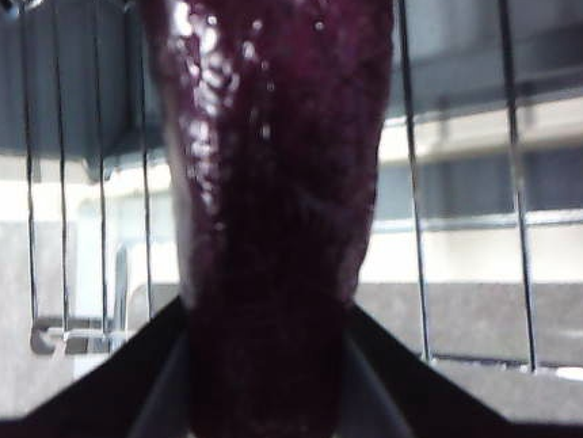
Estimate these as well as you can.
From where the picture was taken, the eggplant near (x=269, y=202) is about 87 mm away.
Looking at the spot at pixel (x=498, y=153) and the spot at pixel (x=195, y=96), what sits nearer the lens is the spot at pixel (x=195, y=96).
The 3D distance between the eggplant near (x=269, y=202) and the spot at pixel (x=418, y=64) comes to 143 mm.
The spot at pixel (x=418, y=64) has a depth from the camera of 212 mm.
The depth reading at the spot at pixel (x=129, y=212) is 269 mm.
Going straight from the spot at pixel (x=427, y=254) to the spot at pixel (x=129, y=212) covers 130 mm.
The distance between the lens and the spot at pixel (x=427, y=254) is 227 mm.
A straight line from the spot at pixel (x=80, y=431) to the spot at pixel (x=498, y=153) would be 173 mm long.
